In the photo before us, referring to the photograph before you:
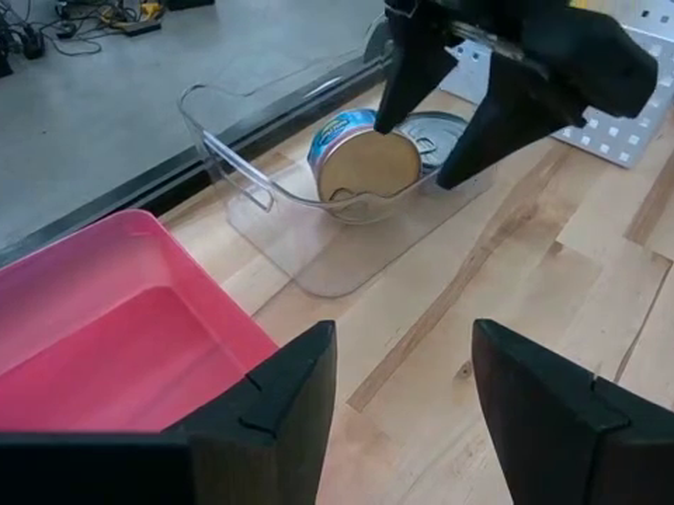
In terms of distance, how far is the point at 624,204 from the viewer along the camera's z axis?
15.88 inches

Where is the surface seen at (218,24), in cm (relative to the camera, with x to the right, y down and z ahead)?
(-68.2, -132.1, 267.8)

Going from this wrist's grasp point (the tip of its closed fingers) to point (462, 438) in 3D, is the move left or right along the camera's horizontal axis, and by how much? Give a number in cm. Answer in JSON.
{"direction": "right", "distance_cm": 5.9}

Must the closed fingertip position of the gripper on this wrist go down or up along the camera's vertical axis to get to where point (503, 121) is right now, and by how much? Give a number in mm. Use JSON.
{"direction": "up", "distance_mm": 88}

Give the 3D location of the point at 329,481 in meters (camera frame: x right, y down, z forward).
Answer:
(-0.004, 0.130, 0.255)

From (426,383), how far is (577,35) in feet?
0.695

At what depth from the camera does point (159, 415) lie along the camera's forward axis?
0.283m

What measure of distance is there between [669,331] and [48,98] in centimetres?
251.0

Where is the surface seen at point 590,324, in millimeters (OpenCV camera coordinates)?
(185, 53, 319)

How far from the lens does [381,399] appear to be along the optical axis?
0.939 ft

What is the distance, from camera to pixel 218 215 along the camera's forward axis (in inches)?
15.66

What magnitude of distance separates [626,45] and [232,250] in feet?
0.956

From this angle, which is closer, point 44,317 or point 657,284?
point 44,317

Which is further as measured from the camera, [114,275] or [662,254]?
[662,254]

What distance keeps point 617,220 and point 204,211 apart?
0.365 meters

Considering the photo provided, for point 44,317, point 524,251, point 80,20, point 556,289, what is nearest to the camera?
point 44,317

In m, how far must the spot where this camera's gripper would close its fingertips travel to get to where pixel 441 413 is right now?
0.195

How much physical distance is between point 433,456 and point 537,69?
0.705ft

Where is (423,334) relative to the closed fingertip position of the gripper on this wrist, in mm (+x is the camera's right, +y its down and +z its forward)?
(44, 38, 208)

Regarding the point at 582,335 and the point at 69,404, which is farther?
the point at 582,335

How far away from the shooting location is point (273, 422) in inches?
2.37

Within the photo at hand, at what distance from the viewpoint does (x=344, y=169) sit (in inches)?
13.42

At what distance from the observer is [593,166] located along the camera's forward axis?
43.9 cm

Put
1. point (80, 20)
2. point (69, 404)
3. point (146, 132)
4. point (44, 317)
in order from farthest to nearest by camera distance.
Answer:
point (80, 20) → point (146, 132) → point (44, 317) → point (69, 404)

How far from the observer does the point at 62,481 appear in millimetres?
36

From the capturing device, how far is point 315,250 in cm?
36.9

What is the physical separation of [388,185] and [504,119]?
5.45 inches
